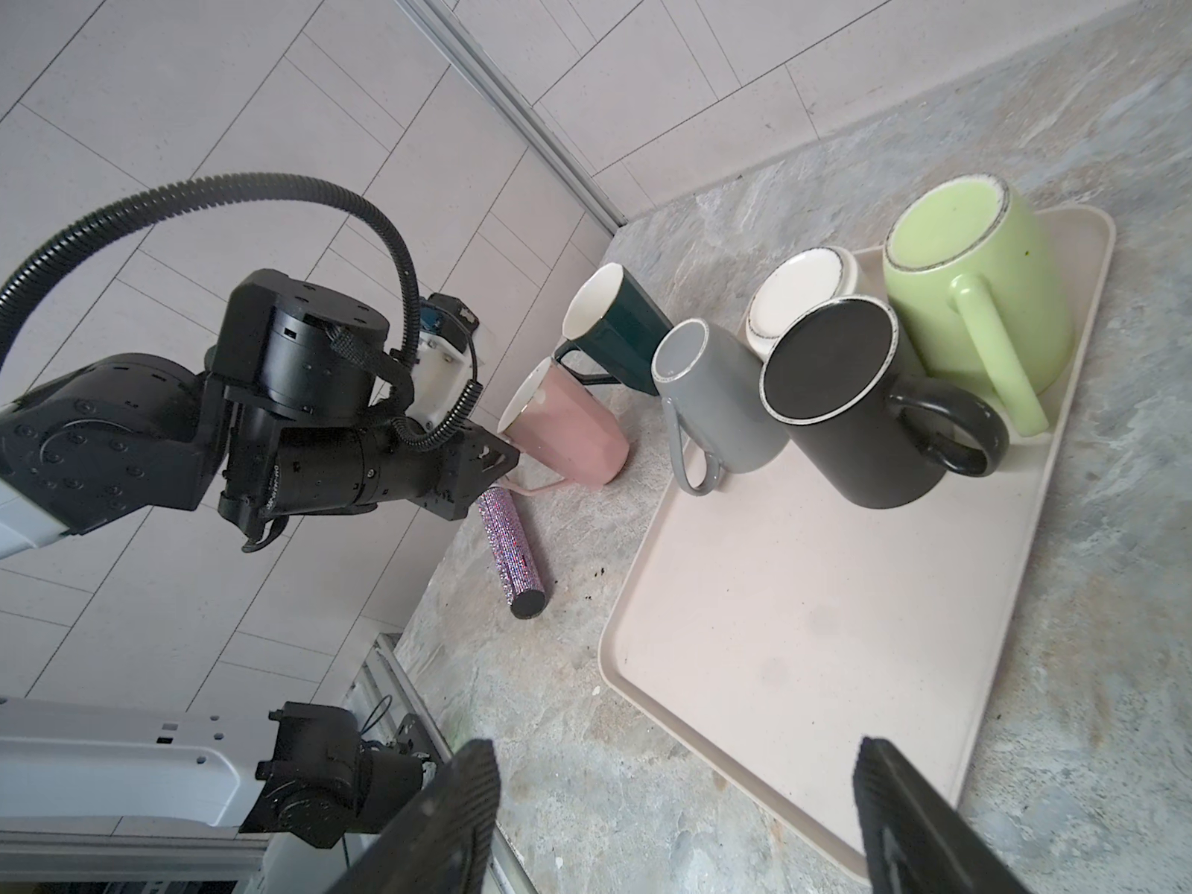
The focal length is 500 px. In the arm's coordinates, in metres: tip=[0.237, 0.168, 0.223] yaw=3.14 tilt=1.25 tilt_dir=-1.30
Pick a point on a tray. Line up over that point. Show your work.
Tray: at (810, 619)
Going straight down, the gripper lands at: (961, 851)
Error right in the picture ≈ -0.049 m
Error up in the picture ≈ 0.116 m
Picture right, in the arm's axes = (cos(yaw), sin(yaw)) = (cos(3.14), sin(3.14)) = (-1.000, 0.002)
Picture up, in the arm's axes = (-sin(yaw), cos(yaw)) = (-0.002, -1.000)
Move = error right × picture right + error up × picture up = -0.049 × (-1.000, 0.002) + 0.116 × (-0.002, -1.000) = (0.049, -0.116) m
Goal = tip + move = (0.237, 0.168) + (0.049, -0.116) = (0.286, 0.052) m
Distance to move = √(0.049² + (-0.116)²) = 0.126 m
Already lined up (within 0.02 m)? 0.126 ≥ 0.02, so no
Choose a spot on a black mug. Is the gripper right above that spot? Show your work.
Black mug: at (844, 380)
Going straight down, the gripper lands at: (961, 851)
Error right in the picture ≈ 0.032 m (measured parallel to the ground, though from here the point appears left of the landing spot)
Error up in the picture ≈ 0.179 m
Picture right, in the arm's axes = (cos(yaw), sin(yaw)) = (cos(3.14), sin(3.14)) = (-1.000, 0.002)
Picture up, in the arm's axes = (-sin(yaw), cos(yaw)) = (-0.002, -1.000)
Move = error right × picture right + error up × picture up = 0.032 × (-1.000, 0.002) + 0.179 × (-0.002, -1.000) = (-0.032, -0.179) m
Goal = tip + move = (0.237, 0.168) + (-0.032, -0.179) = (0.205, -0.011) m
Distance to move = √((-0.032)² + (-0.179)²) = 0.182 m
Lined up (within 0.02 m)? 0.182 ≥ 0.02, so no
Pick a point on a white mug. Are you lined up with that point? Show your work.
White mug: at (819, 274)
Going straight down, the gripper lands at: (961, 851)
Error right in the picture ≈ 0.036 m (measured parallel to the ground, though from here the point appears left of the landing spot)
Error up in the picture ≈ 0.283 m
Picture right, in the arm's axes = (cos(yaw), sin(yaw)) = (cos(3.14), sin(3.14)) = (-1.000, 0.002)
Picture up, in the arm's axes = (-sin(yaw), cos(yaw)) = (-0.002, -1.000)
Move = error right × picture right + error up × picture up = 0.036 × (-1.000, 0.002) + 0.283 × (-0.002, -1.000) = (-0.037, -0.283) m
Goal = tip + move = (0.237, 0.168) + (-0.037, -0.283) = (0.200, -0.115) m
Distance to move = √((-0.037)² + (-0.283)²) = 0.285 m
Lined up (within 0.02 m)? 0.285 ≥ 0.02, so no
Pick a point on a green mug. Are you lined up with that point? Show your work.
Green mug: at (968, 262)
Going straight down, the gripper lands at: (961, 851)
Error right in the picture ≈ 0.101 m
Error up in the picture ≈ 0.199 m
Picture right, in the arm's axes = (cos(yaw), sin(yaw)) = (cos(3.14), sin(3.14)) = (-1.000, 0.002)
Picture up, in the arm's axes = (-sin(yaw), cos(yaw)) = (-0.002, -1.000)
Move = error right × picture right + error up × picture up = 0.101 × (-1.000, 0.002) + 0.199 × (-0.002, -1.000) = (-0.101, -0.199) m
Goal = tip + move = (0.237, 0.168) + (-0.101, -0.199) = (0.136, -0.031) m
Distance to move = √((-0.101)² + (-0.199)²) = 0.223 m
Lined up (within 0.02 m)? 0.223 ≥ 0.02, so no
